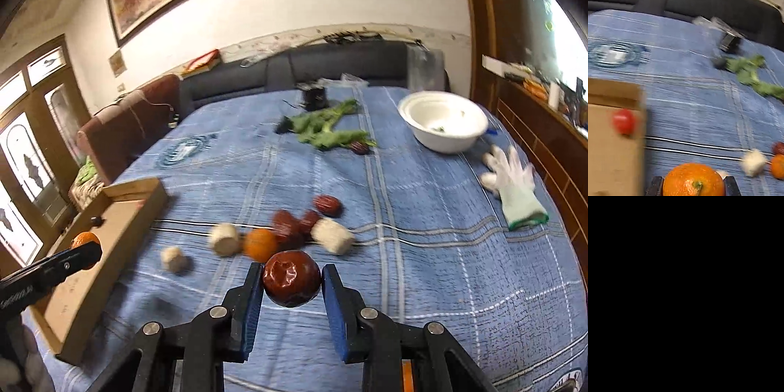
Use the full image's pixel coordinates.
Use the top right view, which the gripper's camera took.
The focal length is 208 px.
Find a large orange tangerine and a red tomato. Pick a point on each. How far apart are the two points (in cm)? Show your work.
Large orange tangerine: at (694, 193), depth ~ 10.0 cm
Red tomato: at (624, 121), depth ~ 22.8 cm
Gap across the image ~ 8.9 cm
Depth gap = 22.8 - 10.0 = 12.8 cm
Straight-line distance = sqrt(gap across the image**2 + depth gap**2) = sqrt(8.9**2 + 12.8**2) = 15.6 cm
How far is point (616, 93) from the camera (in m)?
0.26
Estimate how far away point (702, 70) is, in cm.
40.7
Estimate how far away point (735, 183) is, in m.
0.11
